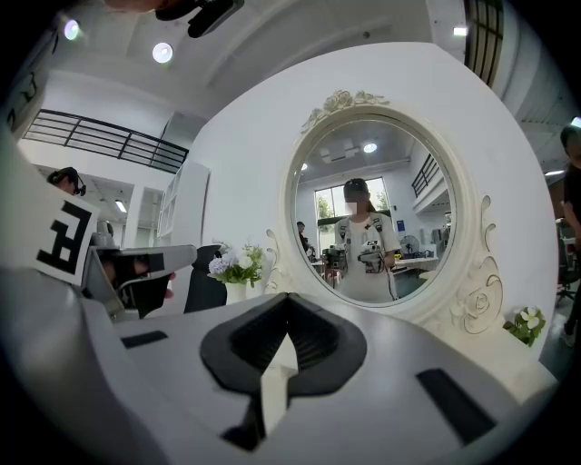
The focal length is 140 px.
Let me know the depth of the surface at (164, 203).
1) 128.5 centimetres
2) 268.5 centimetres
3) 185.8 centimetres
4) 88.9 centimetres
1)
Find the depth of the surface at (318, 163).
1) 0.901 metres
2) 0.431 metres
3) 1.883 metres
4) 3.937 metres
2)
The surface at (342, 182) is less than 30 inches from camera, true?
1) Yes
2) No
1)
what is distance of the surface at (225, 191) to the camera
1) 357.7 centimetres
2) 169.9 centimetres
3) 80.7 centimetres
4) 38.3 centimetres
3)
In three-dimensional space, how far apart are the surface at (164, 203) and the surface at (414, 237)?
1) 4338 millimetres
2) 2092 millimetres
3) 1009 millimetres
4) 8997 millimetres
2)
